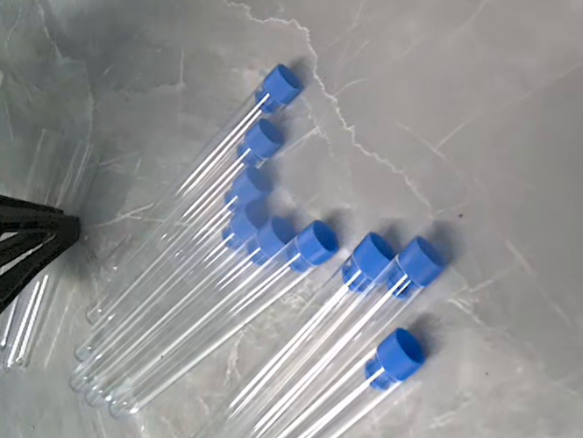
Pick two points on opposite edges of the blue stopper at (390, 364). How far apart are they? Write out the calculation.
Real span ≈ 2.4 cm
Opposite edges: (370, 386), (418, 337)
Apparent span = sqrt((418 - 370)^2 + (386 - 337)^2) = 69 px
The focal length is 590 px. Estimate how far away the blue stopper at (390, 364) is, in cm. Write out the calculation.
Distance = focal length * real span / apparent span = 590 * 2.4 / 69 = 20.5 cm
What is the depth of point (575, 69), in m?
0.204
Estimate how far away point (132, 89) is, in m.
0.374
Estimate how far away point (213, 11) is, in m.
0.336
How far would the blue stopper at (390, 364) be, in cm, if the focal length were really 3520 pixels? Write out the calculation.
Distance = focal length * real span / apparent span = 3520 * 2.4 / 69 = 122.4 cm
